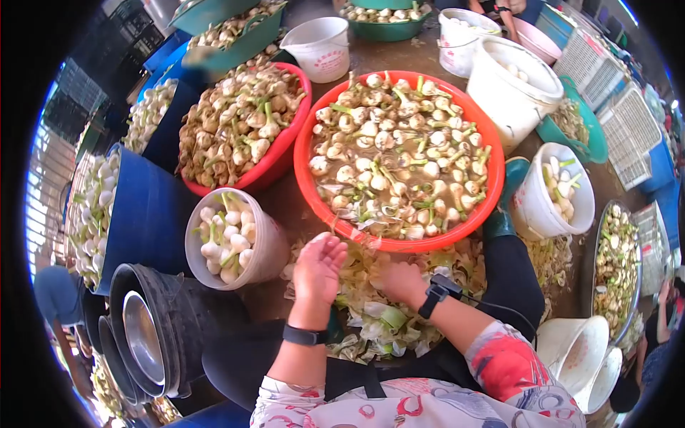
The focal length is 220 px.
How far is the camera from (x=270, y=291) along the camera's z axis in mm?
740

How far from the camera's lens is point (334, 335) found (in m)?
0.527

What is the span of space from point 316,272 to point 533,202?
0.581 meters

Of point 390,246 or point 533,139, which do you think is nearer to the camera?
point 390,246

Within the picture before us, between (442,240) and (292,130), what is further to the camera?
(292,130)

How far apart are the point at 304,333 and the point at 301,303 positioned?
0.141ft

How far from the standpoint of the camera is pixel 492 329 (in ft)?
0.863

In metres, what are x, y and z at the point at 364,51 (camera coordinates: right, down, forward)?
(0.022, -0.940, 0.993)

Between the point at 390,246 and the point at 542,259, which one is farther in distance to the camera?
the point at 542,259

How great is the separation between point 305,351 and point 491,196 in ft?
1.760

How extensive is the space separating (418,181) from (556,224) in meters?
0.412

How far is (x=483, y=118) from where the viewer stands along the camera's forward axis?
0.560m

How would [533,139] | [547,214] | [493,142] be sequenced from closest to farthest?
[547,214], [493,142], [533,139]

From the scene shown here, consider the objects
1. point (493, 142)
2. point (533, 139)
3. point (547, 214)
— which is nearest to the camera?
point (547, 214)

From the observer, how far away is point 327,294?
0.302 m

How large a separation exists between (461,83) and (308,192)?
3.142 ft

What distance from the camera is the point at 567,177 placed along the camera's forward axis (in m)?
0.468

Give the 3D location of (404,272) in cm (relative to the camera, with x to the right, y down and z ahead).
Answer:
(8.9, 11.3, 43.3)

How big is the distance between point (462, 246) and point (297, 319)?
0.468 meters

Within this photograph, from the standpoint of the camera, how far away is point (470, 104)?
577 mm

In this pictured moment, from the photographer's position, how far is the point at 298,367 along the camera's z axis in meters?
0.237

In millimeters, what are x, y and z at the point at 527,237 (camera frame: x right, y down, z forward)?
(573, 71, 599)

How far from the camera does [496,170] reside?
1.741 ft
